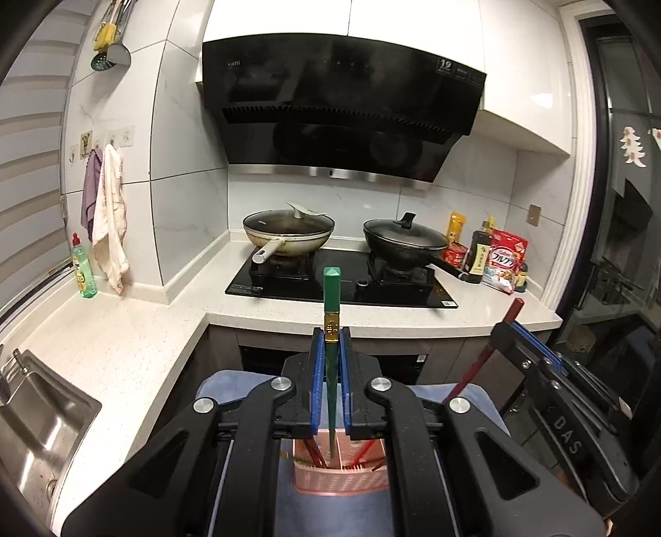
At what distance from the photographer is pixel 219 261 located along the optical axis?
935 millimetres

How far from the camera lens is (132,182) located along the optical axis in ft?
1.613

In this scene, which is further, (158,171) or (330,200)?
(330,200)

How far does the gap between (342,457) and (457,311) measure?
615mm

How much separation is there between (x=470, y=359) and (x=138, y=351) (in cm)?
101.1

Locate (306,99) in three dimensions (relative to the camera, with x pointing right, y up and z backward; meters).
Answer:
(-0.074, 0.511, -0.647)

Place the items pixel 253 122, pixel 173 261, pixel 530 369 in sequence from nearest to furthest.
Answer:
pixel 530 369
pixel 173 261
pixel 253 122

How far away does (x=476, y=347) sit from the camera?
2.426 feet

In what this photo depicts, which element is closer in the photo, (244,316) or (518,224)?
(244,316)

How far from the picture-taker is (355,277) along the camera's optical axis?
909 millimetres

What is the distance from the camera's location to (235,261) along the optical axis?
3.126ft

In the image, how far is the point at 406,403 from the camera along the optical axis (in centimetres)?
6.6

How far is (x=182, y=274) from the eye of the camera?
2.332ft

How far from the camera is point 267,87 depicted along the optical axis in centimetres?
61.2

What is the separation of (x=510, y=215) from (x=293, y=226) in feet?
3.782

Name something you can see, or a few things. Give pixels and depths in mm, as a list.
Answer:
- pink basket (340, 479): 256 mm
- green chopstick (331, 298): 108 mm

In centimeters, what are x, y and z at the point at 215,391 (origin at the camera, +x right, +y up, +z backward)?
(-25.4, -27.1, -46.7)

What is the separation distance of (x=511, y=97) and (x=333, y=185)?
33.05 inches
